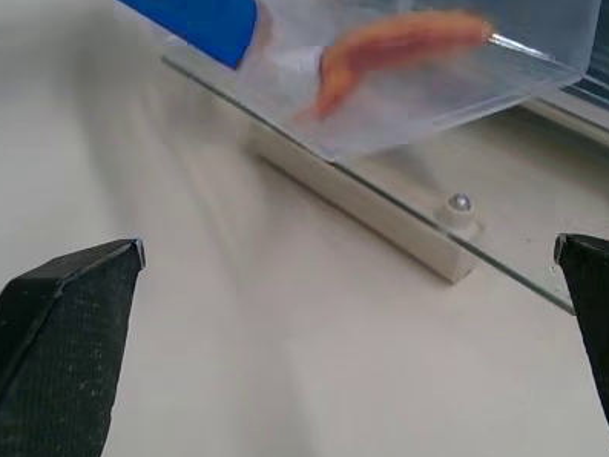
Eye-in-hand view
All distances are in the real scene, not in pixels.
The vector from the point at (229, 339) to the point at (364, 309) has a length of 5.1 cm.
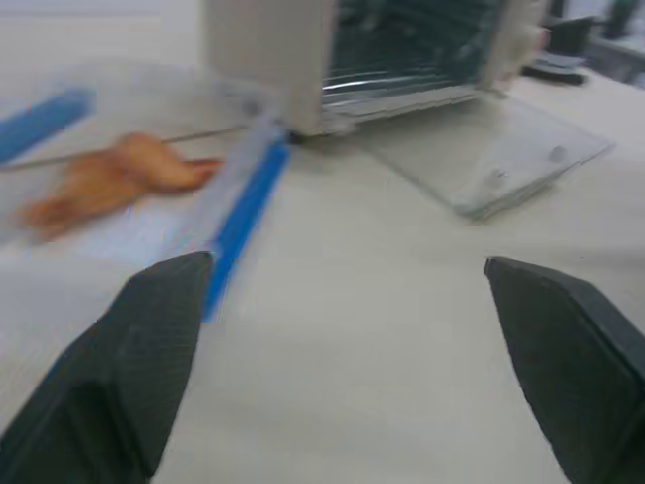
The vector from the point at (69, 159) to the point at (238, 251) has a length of 15.0 cm.
